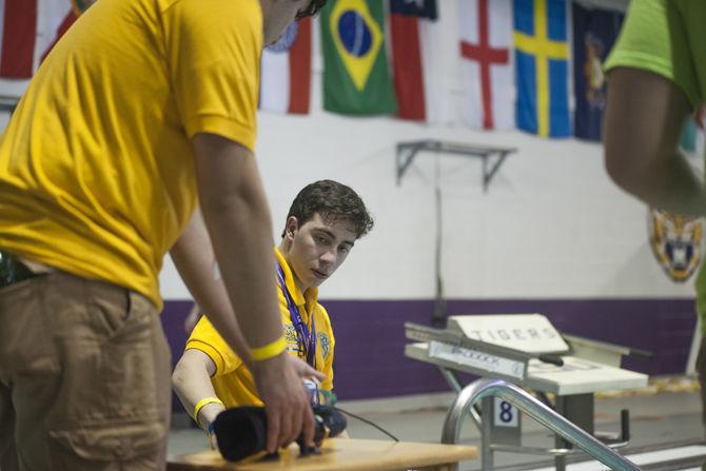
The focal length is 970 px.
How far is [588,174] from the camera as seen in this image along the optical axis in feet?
32.4

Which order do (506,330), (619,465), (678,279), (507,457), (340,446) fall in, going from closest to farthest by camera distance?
1. (340,446)
2. (619,465)
3. (506,330)
4. (507,457)
5. (678,279)

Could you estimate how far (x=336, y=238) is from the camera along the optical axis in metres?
2.76

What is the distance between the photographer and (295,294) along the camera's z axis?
2.65 meters

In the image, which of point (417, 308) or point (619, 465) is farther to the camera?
point (417, 308)

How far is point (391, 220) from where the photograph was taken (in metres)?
8.34

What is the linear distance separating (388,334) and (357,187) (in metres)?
1.30

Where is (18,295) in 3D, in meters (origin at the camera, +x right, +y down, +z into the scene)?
(-0.48, 0.09, 1.38)

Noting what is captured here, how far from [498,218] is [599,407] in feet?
6.53

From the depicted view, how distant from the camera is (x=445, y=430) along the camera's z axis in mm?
2350

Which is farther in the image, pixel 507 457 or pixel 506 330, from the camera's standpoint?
pixel 507 457

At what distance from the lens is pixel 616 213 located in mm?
10156

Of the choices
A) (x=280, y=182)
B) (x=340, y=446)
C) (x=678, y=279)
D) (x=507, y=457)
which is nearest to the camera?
(x=340, y=446)

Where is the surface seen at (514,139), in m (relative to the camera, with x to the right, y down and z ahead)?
(1.54, -0.92, 9.22)

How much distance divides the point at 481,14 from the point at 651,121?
7.99 meters

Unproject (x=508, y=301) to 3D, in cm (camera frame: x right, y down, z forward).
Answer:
(148, 63, 920)

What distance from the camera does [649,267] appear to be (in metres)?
10.4

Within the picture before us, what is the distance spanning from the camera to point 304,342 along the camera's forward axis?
2.60m

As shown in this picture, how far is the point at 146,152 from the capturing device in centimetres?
143

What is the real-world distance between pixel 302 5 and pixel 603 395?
26.3 ft

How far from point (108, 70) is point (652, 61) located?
78cm

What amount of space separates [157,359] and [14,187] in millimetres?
330

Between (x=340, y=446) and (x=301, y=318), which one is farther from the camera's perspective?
(x=301, y=318)
